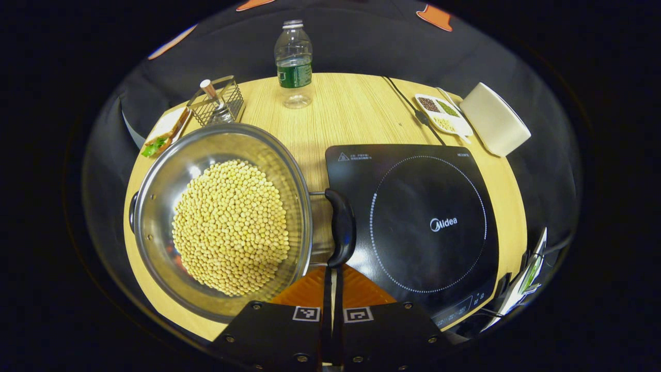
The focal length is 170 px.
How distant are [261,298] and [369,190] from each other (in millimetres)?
181

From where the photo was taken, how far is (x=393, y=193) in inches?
6.76

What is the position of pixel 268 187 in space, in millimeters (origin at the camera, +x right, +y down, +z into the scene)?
(-76, 0, 192)

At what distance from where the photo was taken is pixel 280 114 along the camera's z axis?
0.917 ft

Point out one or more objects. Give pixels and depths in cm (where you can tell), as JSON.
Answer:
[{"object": "bottle", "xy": [294, 64]}, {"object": "wire basket", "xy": [218, 104]}, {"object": "cooktop", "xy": [428, 222], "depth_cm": 15.9}, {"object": "table", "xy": [356, 111], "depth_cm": 28.9}, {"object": "pot", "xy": [219, 217], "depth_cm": 17.2}]

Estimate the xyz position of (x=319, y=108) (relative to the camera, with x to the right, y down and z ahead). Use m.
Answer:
(-0.021, -0.179, 0.290)

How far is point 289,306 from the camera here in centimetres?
6.2

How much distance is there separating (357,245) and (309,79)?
0.32m

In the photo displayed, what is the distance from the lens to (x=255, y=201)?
0.19 metres

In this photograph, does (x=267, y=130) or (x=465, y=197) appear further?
(x=267, y=130)

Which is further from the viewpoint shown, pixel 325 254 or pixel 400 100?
pixel 400 100

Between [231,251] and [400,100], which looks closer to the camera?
[231,251]

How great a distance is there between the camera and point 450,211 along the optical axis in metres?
0.16

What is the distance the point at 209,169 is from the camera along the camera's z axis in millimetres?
189

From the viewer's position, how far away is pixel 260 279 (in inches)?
5.73

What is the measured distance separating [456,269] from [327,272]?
0.16 meters

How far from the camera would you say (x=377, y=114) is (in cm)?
28.6

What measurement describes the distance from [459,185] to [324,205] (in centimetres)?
19.4
